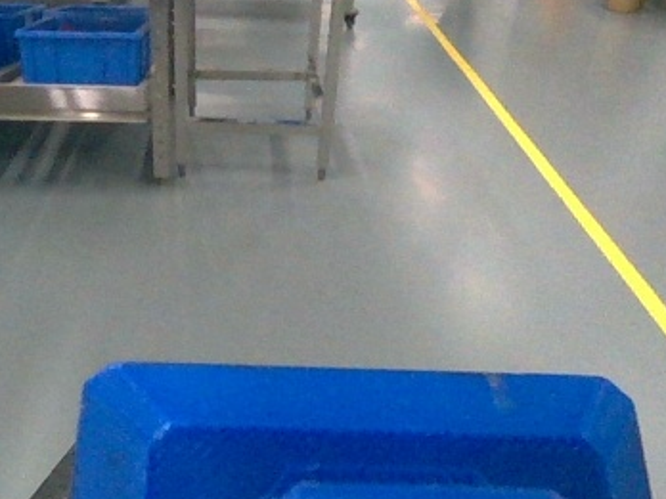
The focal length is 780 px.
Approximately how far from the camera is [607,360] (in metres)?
1.878

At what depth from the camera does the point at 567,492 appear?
2.57 inches

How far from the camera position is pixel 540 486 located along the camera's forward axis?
0.211ft

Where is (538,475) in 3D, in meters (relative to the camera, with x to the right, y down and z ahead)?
(0.017, 0.019, 0.065)

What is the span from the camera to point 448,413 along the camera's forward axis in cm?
6.5

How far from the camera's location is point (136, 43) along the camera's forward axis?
219.5 centimetres

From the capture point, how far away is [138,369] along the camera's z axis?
0.220 feet

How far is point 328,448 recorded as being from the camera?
6.1cm

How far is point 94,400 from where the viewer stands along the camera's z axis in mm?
65

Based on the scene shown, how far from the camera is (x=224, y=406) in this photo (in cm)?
6.1
